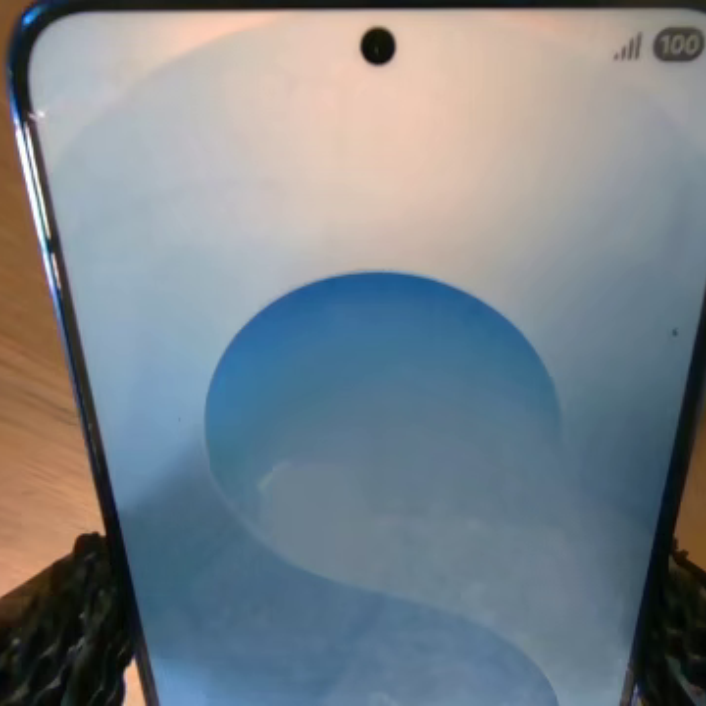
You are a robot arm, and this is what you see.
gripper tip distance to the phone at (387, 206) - 0.056 m.
